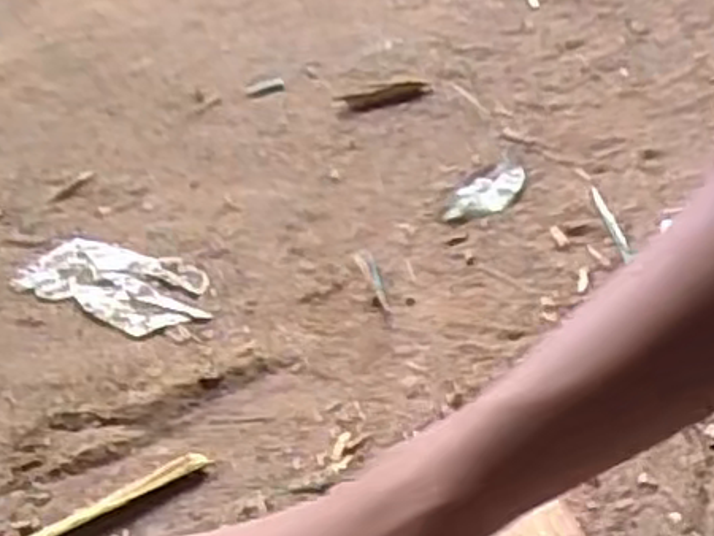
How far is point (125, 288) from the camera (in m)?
0.64
